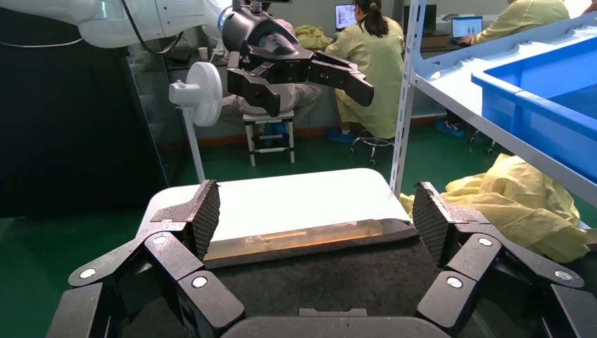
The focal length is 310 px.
Input: What is the distance between the camera and pixel column 393, row 51?
Output: Around 6.8 ft
Input: Which one's further back, pixel column 144, row 189 or pixel column 338, row 47?
Output: Pixel column 338, row 47
Input: Which would the camera see as farther away: pixel column 135, row 214 or pixel column 325, row 100?
Output: Pixel column 325, row 100
Input: Relative to the camera, is pixel column 341, row 28 nearer than pixel column 122, row 31?
Output: No
Input: If you stretched a string from pixel column 338, row 47 straight to pixel column 144, row 189, how long would it be?
Output: Around 5.4 ft
